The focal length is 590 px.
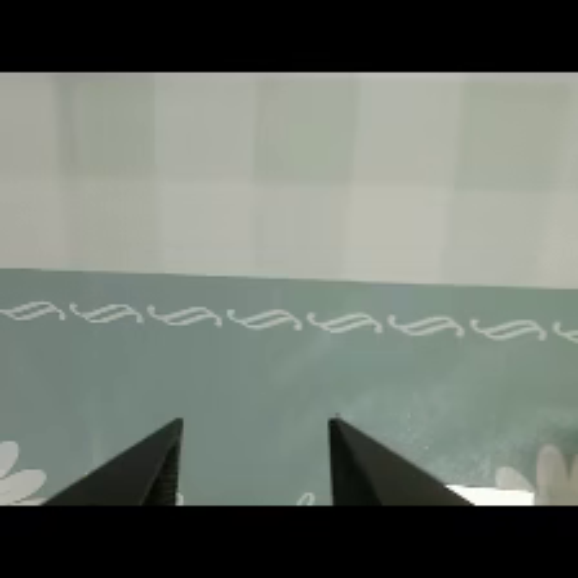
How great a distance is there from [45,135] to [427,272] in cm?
17.8

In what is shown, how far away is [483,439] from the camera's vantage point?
0.294 meters

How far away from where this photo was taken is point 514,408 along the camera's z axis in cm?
28.8

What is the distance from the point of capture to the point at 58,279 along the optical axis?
0.910 feet

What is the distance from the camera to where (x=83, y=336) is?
0.941 ft

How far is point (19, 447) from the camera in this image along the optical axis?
12.15 inches

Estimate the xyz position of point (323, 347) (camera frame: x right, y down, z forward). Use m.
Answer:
(0.035, 0.012, 0.283)

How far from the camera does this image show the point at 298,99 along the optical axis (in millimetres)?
245

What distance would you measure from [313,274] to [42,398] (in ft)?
0.490

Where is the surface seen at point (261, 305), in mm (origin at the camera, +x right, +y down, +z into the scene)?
(5, -7, 277)

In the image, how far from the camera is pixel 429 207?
25.8cm

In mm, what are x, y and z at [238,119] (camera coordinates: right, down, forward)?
(-5, -85, 249)

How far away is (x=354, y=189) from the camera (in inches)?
10.11

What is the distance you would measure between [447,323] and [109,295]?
0.522ft

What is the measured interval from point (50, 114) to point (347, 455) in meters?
0.187

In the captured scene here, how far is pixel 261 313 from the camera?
0.915 ft

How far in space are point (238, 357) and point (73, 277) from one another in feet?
0.284

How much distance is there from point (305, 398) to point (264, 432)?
28 mm
